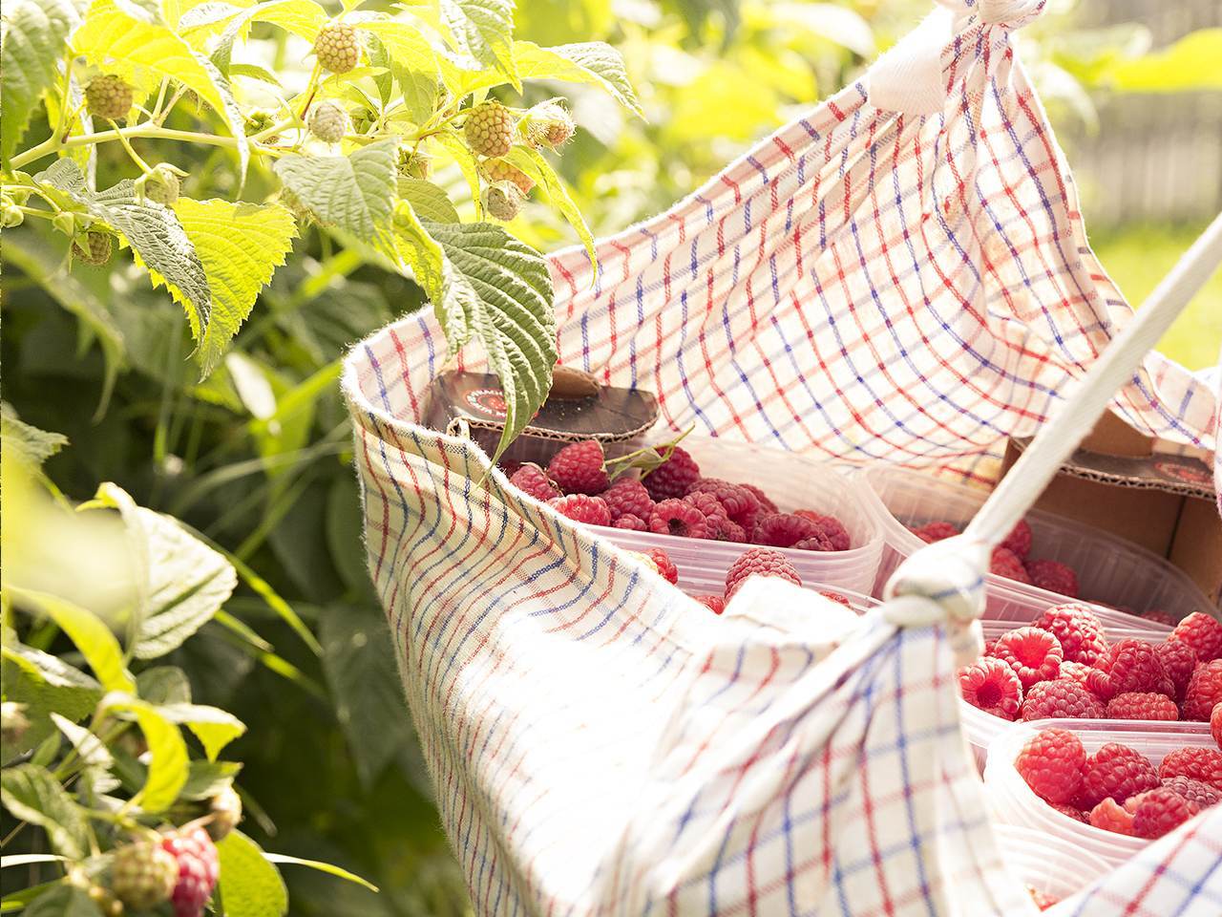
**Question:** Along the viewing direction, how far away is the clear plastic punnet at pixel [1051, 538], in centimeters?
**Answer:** 88.7

